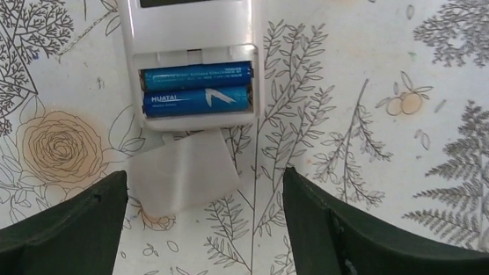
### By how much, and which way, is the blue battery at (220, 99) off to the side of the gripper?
6 mm to the right.

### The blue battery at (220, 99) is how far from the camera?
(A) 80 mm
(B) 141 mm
B

